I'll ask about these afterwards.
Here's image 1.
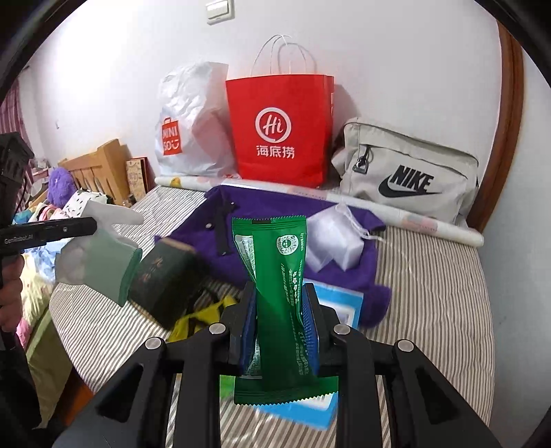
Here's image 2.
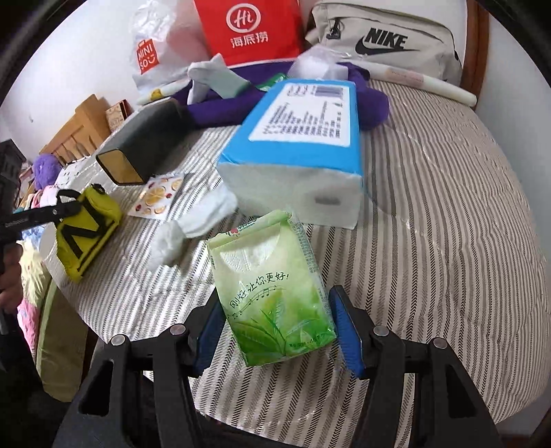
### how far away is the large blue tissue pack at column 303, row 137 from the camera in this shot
It's about 0.119 m away.

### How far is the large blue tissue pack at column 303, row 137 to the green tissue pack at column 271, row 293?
It's about 0.091 m.

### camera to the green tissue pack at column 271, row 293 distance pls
It's about 0.100 m away.

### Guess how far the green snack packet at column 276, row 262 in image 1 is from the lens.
Roughly 0.130 m.

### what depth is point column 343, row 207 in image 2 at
It's about 0.129 m away.

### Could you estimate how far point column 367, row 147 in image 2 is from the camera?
Maybe 0.199 m.

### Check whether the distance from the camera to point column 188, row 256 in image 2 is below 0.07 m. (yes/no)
No

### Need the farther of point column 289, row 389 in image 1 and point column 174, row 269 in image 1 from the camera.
Farther: point column 174, row 269 in image 1

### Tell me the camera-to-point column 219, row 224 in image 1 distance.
Point column 219, row 224 in image 1 sits about 0.414 m away.

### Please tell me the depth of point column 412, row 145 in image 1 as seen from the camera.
The camera is 0.348 m from point column 412, row 145 in image 1.

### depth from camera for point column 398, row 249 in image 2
Approximately 0.138 m.

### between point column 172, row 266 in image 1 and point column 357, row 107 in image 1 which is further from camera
It would be point column 357, row 107 in image 1.

